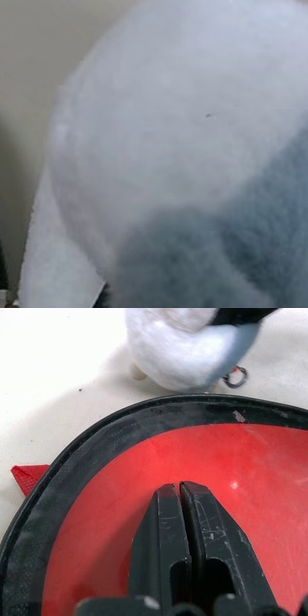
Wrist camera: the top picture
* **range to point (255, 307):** 62 mm
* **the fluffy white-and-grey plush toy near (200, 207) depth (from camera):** 65 mm
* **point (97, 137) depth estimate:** 75 mm
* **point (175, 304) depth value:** 59 mm
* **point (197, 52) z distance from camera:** 76 mm
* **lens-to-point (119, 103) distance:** 75 mm
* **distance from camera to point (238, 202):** 66 mm
